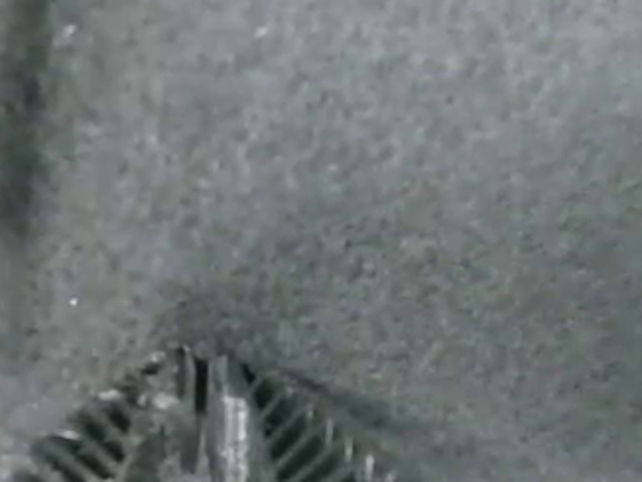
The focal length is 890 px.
Please determine how far apart the bench at pixel (530, 95) and the point at (546, 32) are.
0.7 centimeters
The point at (121, 264) from the point at (524, 307), distance?
Options: 5.2 centimeters | 12.5 centimeters | 8.1 centimeters
5.2 centimeters
In terms of distance from the camera, by what margin does the point at (625, 416) exceed the bench at pixel (530, 95)?
Options: 1.4 centimeters | 2.5 centimeters
2.5 centimeters
